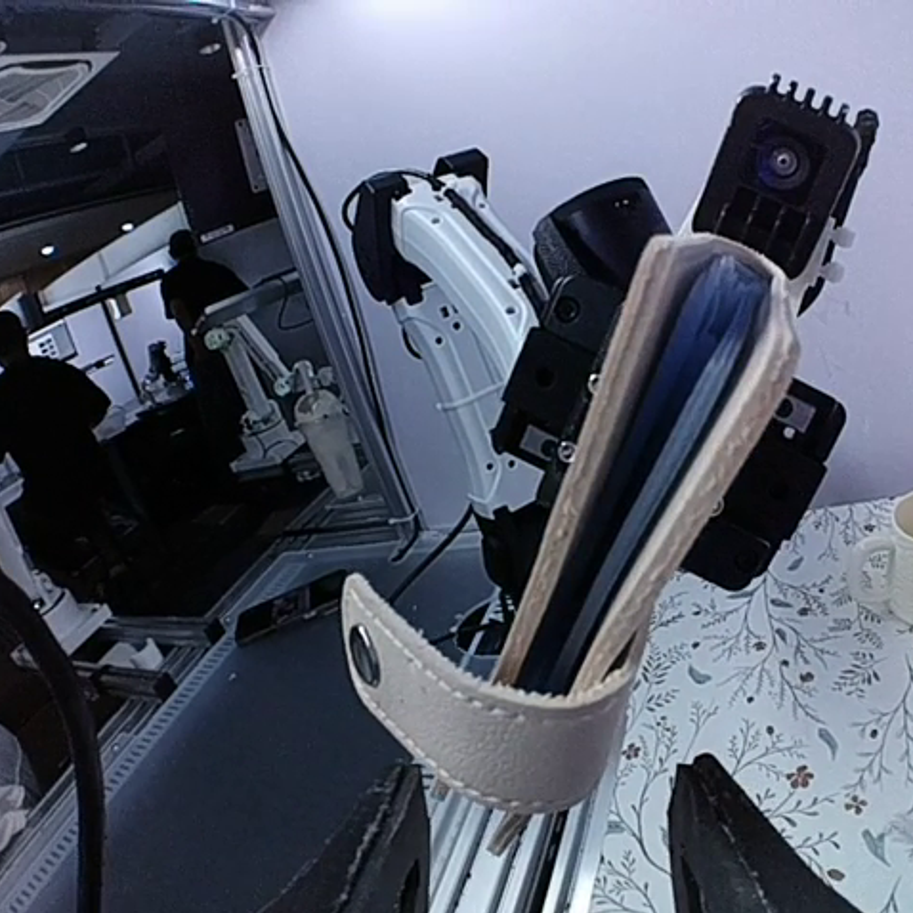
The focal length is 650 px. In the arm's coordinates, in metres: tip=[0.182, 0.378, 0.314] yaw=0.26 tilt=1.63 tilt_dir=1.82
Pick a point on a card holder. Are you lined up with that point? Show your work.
Card holder: pixel (526, 753)
Spot straight below the gripper: (548, 788)
Offset right in the picture ≈ 0.004 m
Offset up in the picture ≈ -0.013 m (measured in the arm's xy plane; from this camera angle, the point appears above the landing spot)
Picture right, in the arm's axes = (cos(yaw), sin(yaw)) = (cos(0.26), sin(0.26)) = (0.966, 0.257)
Picture up, in the arm's axes = (-sin(yaw), cos(yaw)) = (-0.257, 0.966)
Move = offset right × picture right + offset up × picture up = 0.004 × (0.966, 0.257) + (-0.013) × (-0.257, 0.966) = (0.007, -0.012) m
New position = tip + move = (0.182, 0.378) + (0.007, -0.012) = (0.189, 0.366) m
Length of the move = √(0.007² + (-0.012)²) = 0.014 m
Lined up (within 0.02 m)? 0.014 < 0.02, so yes
